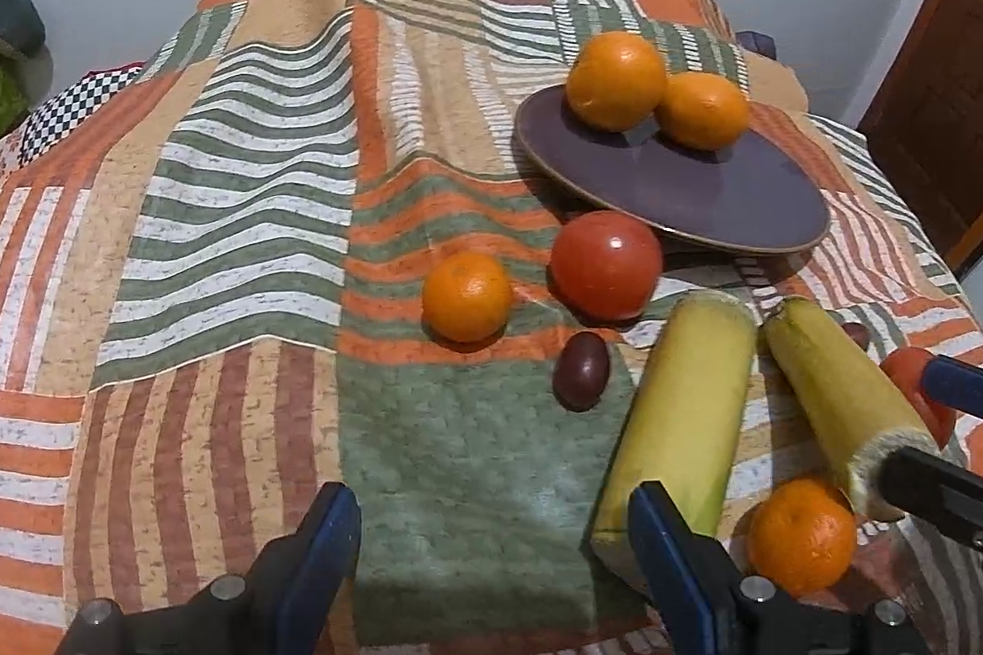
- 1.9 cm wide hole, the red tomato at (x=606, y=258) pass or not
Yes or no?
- No.
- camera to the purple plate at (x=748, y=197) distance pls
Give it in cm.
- Approximately 25.3 cm.
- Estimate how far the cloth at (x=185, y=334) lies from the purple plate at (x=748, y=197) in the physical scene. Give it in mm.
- Approximately 299 mm.
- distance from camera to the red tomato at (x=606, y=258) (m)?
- Approximately 0.180 m.
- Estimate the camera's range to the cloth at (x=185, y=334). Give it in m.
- Approximately 0.165 m.
